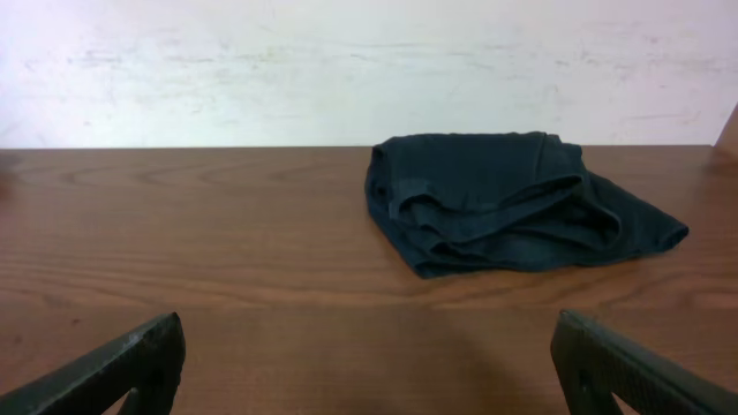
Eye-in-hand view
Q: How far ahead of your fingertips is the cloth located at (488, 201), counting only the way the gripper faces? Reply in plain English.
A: 29.3 cm in the pointing direction.
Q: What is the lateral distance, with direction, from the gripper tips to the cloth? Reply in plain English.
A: That's 12.8 cm to the right.
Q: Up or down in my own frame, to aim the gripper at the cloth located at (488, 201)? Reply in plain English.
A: Move down.
